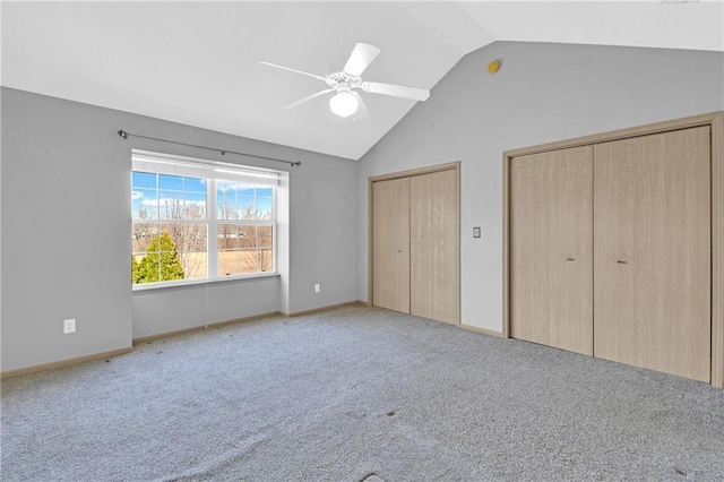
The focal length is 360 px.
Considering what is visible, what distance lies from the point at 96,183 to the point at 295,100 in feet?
6.83

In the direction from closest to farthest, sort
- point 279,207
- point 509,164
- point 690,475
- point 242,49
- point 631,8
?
point 690,475 → point 631,8 → point 242,49 → point 509,164 → point 279,207

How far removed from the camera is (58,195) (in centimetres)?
314

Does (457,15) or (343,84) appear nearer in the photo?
(343,84)

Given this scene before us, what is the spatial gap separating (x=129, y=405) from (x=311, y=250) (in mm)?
2947

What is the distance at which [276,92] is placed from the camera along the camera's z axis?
3775 mm

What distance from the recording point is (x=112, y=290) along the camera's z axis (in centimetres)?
346

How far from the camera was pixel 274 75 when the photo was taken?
356 centimetres

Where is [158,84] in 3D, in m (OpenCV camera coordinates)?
(-1.84, -1.42, 3.29)

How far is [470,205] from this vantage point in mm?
4230

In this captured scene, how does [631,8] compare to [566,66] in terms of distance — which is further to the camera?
[566,66]

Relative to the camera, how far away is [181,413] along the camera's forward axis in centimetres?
233

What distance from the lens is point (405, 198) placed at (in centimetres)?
503

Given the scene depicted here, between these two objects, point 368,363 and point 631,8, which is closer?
point 631,8

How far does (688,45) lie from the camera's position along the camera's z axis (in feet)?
8.44

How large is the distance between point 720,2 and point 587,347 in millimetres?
2697

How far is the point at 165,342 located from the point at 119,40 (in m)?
2.80

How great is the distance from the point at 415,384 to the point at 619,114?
2.85 metres

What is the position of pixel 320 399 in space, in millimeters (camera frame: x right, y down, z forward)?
(-286, 1102, 2521)

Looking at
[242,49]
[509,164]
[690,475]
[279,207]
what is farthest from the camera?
[279,207]

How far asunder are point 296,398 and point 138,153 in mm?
2923

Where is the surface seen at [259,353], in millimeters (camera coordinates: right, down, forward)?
(-970, 1067, 3445)

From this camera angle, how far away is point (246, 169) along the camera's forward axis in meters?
4.54
